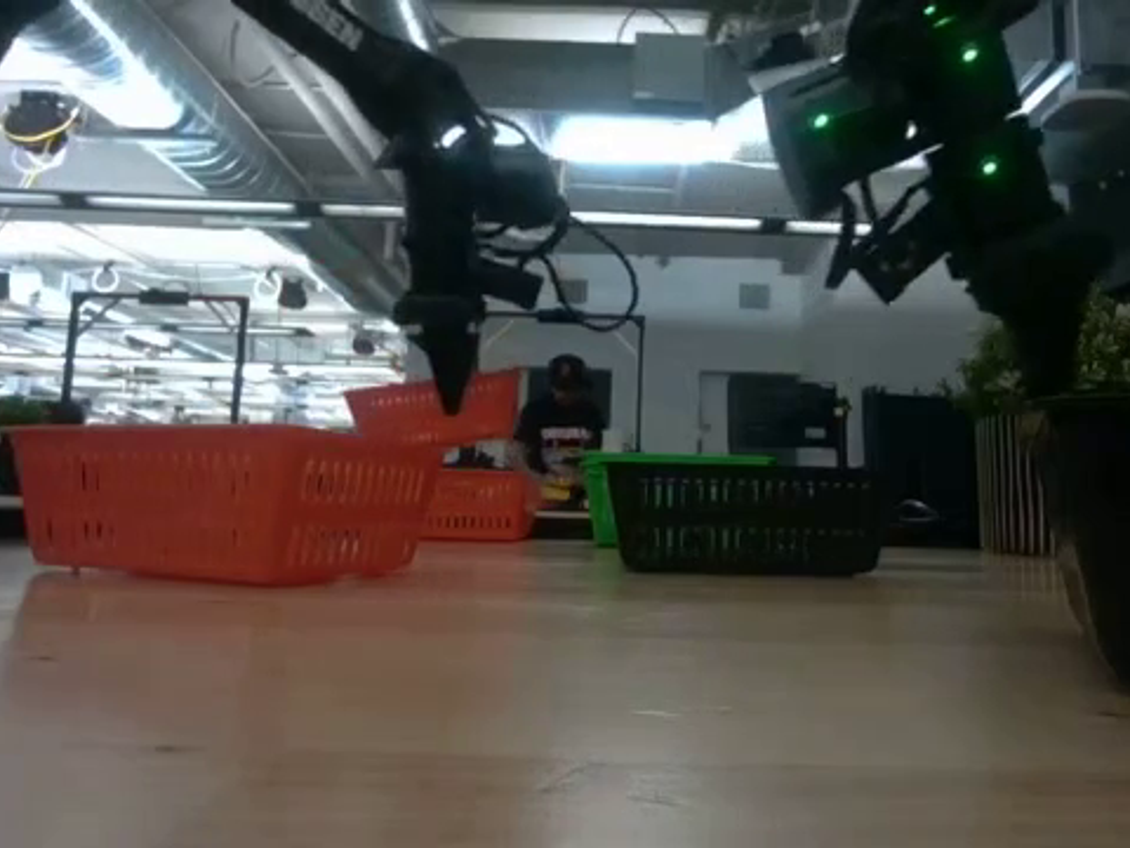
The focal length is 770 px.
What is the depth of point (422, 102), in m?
0.593
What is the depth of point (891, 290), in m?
0.446
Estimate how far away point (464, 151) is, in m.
0.640
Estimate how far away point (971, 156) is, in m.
0.411
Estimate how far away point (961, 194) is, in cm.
42.2
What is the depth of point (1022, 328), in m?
0.421
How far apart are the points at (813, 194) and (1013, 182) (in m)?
0.104
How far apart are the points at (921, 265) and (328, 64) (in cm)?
46.0
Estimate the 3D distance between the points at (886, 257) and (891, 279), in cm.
1.2
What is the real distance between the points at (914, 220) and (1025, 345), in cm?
9.2
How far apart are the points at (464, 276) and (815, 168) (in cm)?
31.6
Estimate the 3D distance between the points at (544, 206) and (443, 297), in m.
0.164
